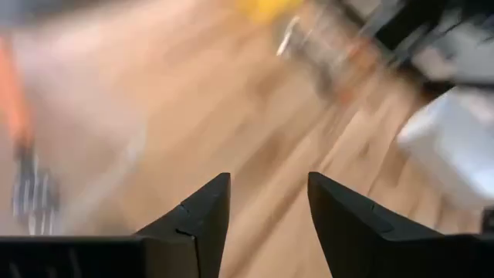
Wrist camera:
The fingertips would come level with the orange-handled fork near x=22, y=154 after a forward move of 13.1 centimetres.
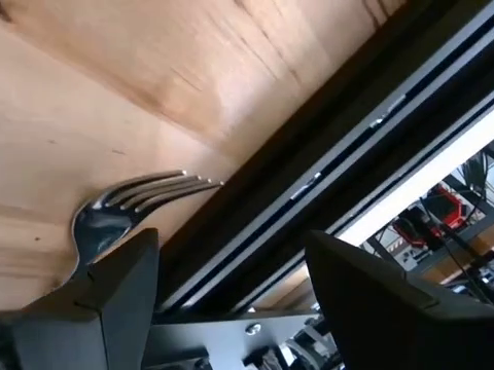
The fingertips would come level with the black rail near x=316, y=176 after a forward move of 2.7 centimetres.
